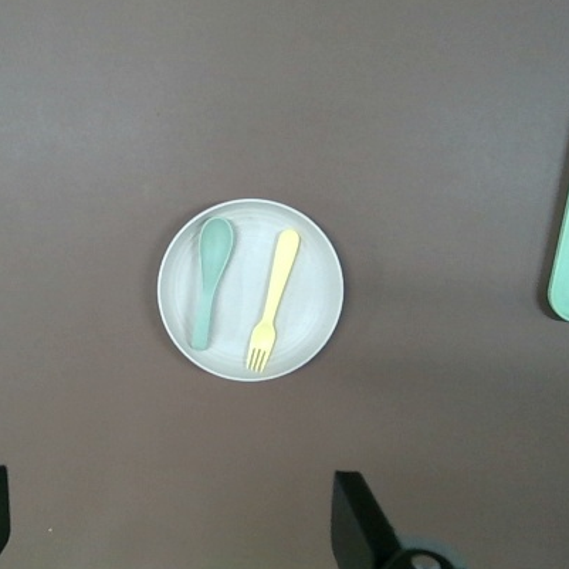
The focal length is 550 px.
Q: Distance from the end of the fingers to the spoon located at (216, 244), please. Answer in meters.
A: 0.449 meters
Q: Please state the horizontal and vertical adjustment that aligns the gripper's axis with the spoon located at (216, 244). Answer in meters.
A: right: 0.021 meters, up: 0.077 meters
